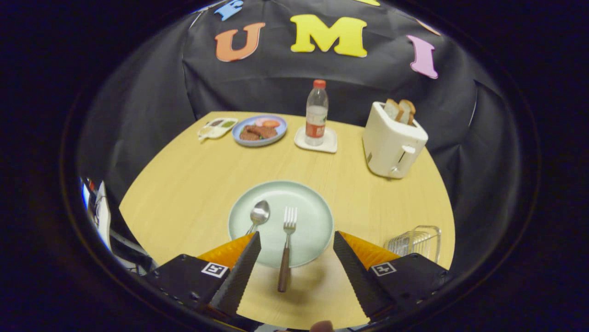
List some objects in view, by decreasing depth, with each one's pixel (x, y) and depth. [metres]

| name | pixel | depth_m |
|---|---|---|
| blue plate | [281, 130] | 0.513 |
| brown meat piece | [266, 132] | 0.478 |
| brown meat piece | [245, 135] | 0.472 |
| plastic bottle | [317, 103] | 0.348 |
| bread slice | [391, 108] | 0.325 |
| bread slice | [406, 105] | 0.300 |
| white toaster | [391, 147] | 0.300 |
| fork with brown handle | [290, 216] | 0.286 |
| metal spoon | [260, 214] | 0.280 |
| light green plate | [313, 233] | 0.257 |

